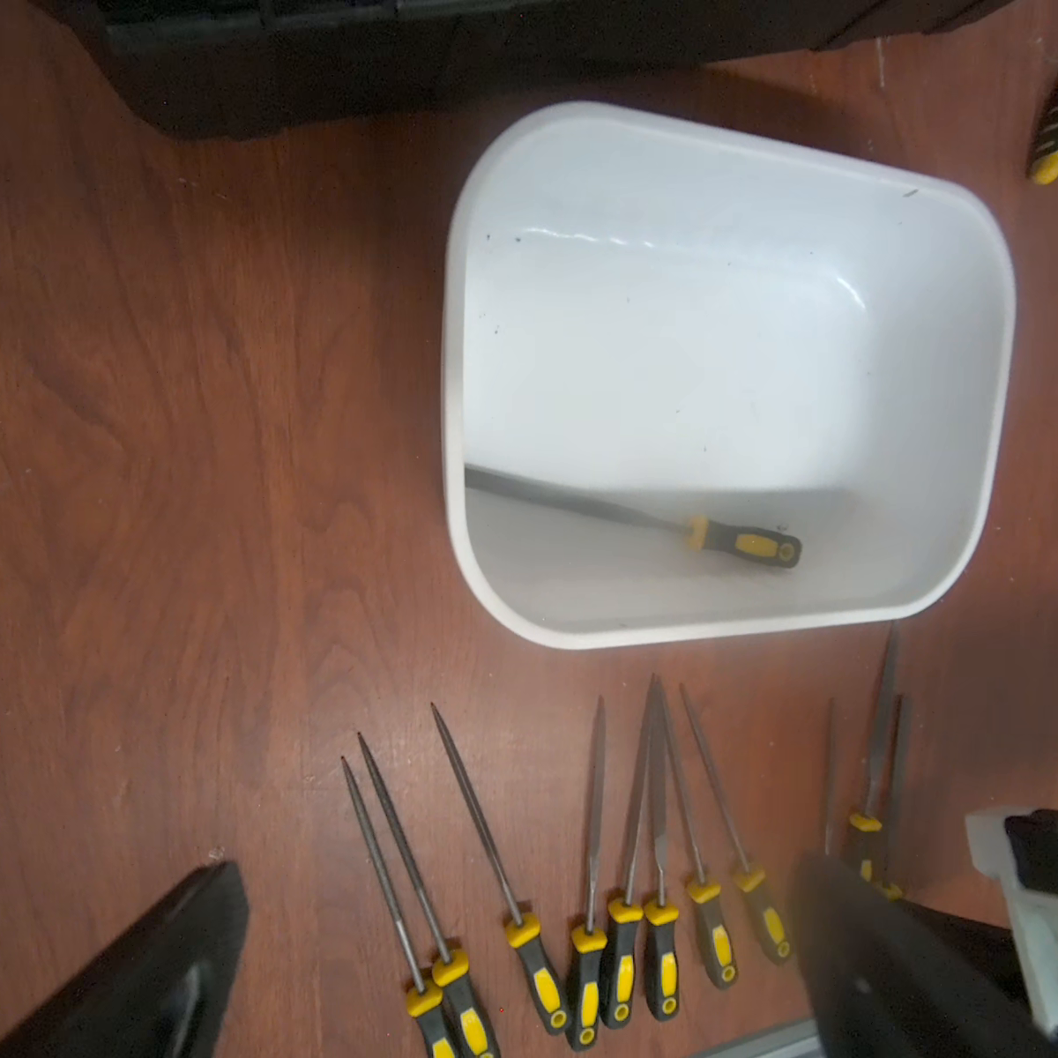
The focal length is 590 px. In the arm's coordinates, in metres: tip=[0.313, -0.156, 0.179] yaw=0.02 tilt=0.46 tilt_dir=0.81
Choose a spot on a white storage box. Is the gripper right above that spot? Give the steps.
White storage box: at (732, 310)
Where the gripper would land: (391, 610)
Gap right in the picture ≈ 0.161 m
Gap up in the picture ≈ 0.124 m
Picture right, in the arm's axes = (cos(yaw), sin(yaw)) = (cos(0.02), sin(0.02)) = (1.000, 0.020)
Picture up, in the arm's axes = (-sin(yaw), cos(yaw)) = (-0.020, 1.000)
Move = gap right × picture right + gap up × picture up = 0.161 × (1.000, 0.020) + 0.124 × (-0.020, 1.000) = (0.159, 0.127) m
Goal = tip + move = (0.313, -0.156) + (0.159, 0.127) = (0.472, -0.029) m
Length of the move = √(0.159² + 0.127²) = 0.203 m
Lined up (within 0.02 m)? 0.203 ≥ 0.02, so no
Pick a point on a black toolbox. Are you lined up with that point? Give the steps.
Black toolbox: at (220, 68)
Where the gripper would land: (391, 610)
Gap right in the picture ≈ -0.046 m
Gap up in the picture ≈ 0.155 m
Picture right, in the arm's axes = (cos(yaw), sin(yaw)) = (cos(0.02), sin(0.02)) = (1.000, 0.020)
Picture up, in the arm's axes = (-sin(yaw), cos(yaw)) = (-0.020, 1.000)
Move = gap right × picture right + gap up × picture up = -0.046 × (1.000, 0.020) + 0.155 × (-0.020, 1.000) = (-0.049, 0.154) m
Goal = tip + move = (0.313, -0.156) + (-0.049, 0.154) = (0.264, -0.002) m
Length of the move = √((-0.049)² + 0.154²) = 0.162 m
Lined up (within 0.02 m)? 0.162 ≥ 0.02, so no
